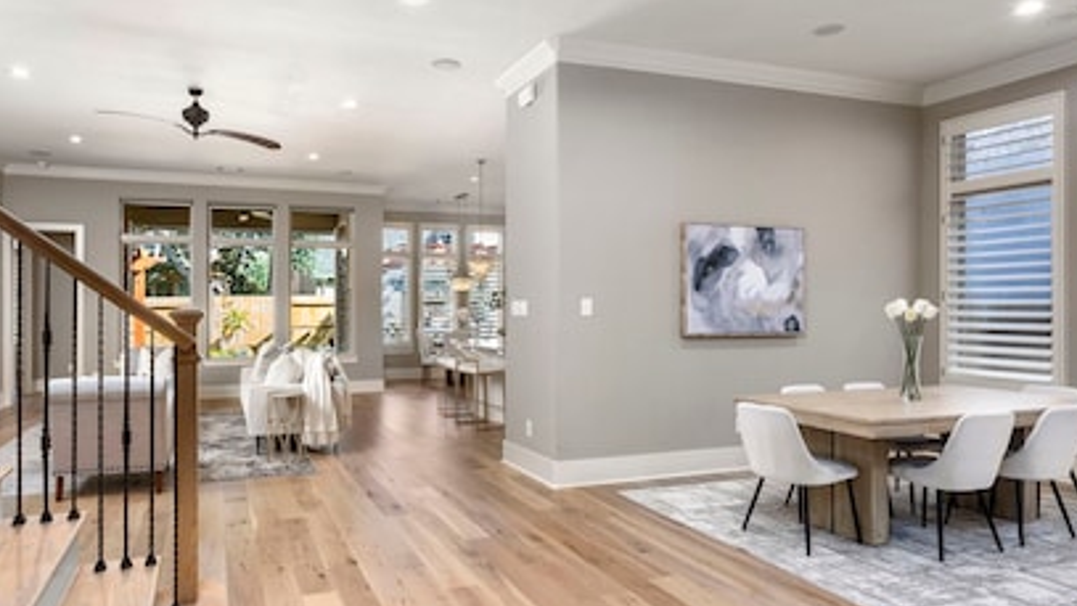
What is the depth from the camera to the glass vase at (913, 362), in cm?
419.9
